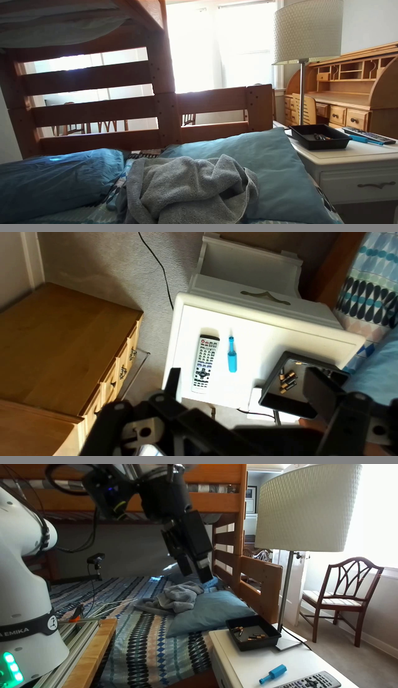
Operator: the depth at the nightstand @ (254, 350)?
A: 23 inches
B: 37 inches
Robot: A
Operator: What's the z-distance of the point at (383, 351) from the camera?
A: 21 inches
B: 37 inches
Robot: A
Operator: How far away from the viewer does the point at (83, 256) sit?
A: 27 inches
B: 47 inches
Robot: B
